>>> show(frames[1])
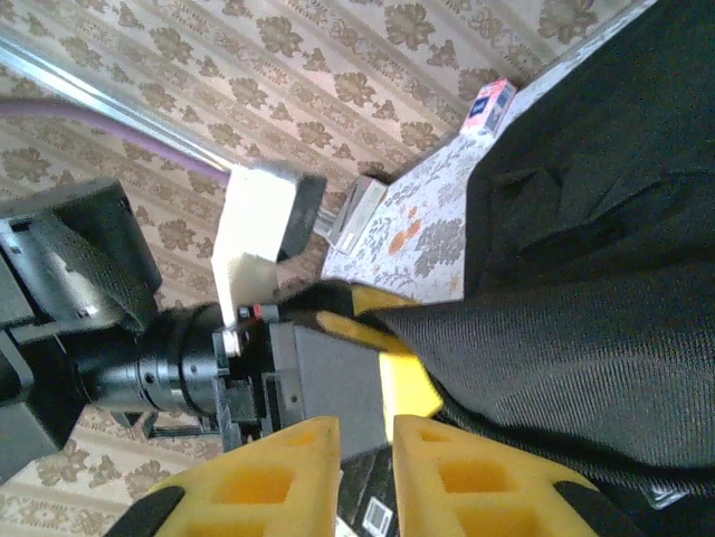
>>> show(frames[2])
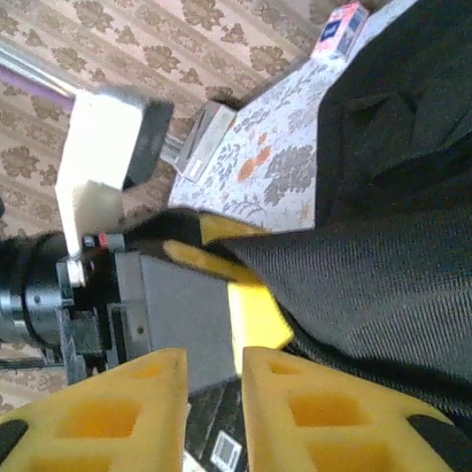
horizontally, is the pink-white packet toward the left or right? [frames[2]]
right
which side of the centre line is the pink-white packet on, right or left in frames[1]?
right
